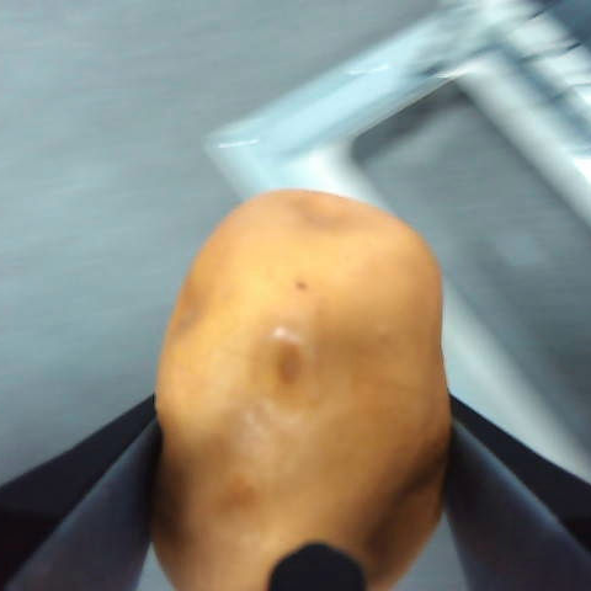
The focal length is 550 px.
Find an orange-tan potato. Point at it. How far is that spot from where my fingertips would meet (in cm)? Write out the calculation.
Where the fingertips would meet: pixel (308, 400), depth ≈ 13.4 cm
Orange-tan potato: pixel (301, 382), depth ≈ 8.5 cm
Ahead = object depth − fingertip depth = 8.5 − 13.4 = -4.9 cm
Right of the fingertips ≈ -0.1 cm
Down from the fingertips ≈ -1.2 cm
Distance = √(ahead² + right² + down²) = √((-4.9)² + (-0.1)² + (-1.2)²) = 5.0 cm
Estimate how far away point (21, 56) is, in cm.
33.2
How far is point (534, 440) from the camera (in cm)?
27.2
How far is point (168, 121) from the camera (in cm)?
32.1
